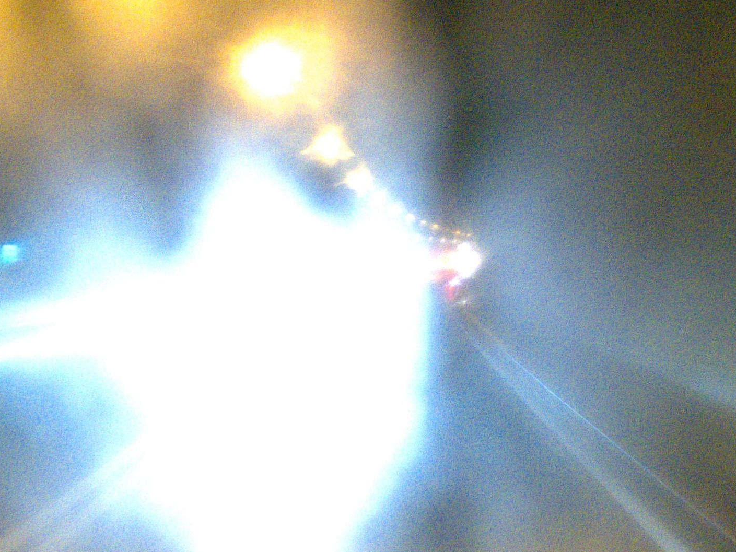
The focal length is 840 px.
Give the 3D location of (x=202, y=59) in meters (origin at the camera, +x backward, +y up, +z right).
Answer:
(-15.67, 3.82, -3.06)

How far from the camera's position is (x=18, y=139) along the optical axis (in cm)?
1576

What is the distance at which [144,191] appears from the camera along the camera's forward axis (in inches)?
916

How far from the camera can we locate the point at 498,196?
2832cm

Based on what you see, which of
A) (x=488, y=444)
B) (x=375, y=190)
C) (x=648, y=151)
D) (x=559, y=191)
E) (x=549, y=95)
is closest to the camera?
(x=488, y=444)

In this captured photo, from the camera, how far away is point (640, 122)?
35.4 ft

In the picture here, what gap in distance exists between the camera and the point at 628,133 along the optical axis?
36.4 ft

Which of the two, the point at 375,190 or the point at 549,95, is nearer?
the point at 549,95

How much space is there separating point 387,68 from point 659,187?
7505 millimetres

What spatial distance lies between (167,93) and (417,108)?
590cm

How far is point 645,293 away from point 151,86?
38.2 ft

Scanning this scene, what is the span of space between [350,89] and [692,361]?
37.2 ft

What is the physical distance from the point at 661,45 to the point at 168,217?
748 inches

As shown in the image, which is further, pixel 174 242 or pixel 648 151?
pixel 174 242

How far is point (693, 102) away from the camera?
29.2ft

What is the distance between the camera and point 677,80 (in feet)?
30.3

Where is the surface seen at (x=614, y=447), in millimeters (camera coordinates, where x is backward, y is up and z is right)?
(-6697, -1308, 1967)

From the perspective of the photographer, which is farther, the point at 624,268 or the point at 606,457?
the point at 624,268

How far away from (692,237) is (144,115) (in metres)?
15.0

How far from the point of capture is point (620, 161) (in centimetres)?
1162

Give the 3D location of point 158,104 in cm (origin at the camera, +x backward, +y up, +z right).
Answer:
(-1937, 373, -479)

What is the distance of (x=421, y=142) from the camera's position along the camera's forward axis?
26.7 metres

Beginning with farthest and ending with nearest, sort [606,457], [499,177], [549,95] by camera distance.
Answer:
1. [499,177]
2. [549,95]
3. [606,457]
